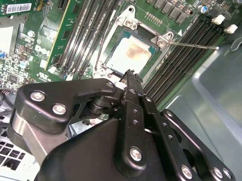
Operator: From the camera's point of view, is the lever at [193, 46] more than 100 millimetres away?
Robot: yep
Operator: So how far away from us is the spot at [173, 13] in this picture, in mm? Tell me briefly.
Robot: 164 millimetres or so.
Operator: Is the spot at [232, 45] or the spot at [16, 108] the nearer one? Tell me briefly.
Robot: The spot at [16, 108] sits closer.
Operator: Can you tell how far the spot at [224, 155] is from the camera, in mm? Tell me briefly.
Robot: 131 millimetres.
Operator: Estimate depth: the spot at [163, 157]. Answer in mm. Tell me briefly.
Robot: It's 74 millimetres away.
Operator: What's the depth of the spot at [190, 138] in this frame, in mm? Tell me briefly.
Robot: That's 101 millimetres.
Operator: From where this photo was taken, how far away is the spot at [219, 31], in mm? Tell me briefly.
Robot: Maybe 168 millimetres.
